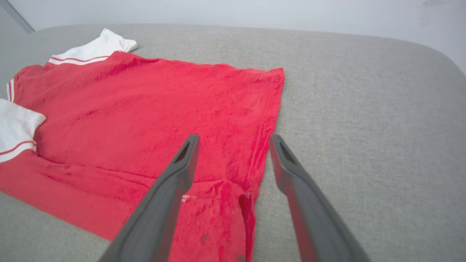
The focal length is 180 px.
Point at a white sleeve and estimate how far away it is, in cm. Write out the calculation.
Pixel: (93, 52)
Edge pixels: (48, 61), (123, 38)
Apparent size = sqrt((123 - 48)**2 + (61 - 38)**2) = 78 px
True size ~ 15.5 cm
Distance = focal length * true size / apparent size = 180 * 15.5 / 78 = 35.8 cm
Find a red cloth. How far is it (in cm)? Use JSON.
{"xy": [123, 104], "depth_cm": 24.9}
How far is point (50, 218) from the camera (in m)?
0.18
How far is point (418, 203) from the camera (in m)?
0.16
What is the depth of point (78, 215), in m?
0.18
